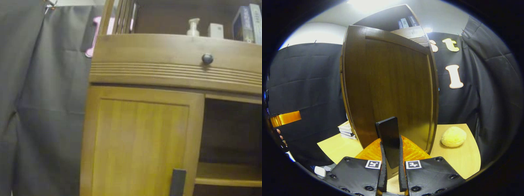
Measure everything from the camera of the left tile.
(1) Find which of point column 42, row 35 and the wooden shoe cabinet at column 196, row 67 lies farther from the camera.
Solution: point column 42, row 35
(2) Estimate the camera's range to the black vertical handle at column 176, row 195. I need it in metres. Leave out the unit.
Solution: 0.332
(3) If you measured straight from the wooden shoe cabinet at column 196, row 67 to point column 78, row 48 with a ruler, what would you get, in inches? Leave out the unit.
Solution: 25.5
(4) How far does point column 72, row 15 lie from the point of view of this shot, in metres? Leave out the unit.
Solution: 0.925
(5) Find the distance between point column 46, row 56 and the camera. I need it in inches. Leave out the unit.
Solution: 35.0
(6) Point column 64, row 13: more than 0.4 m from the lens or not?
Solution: yes
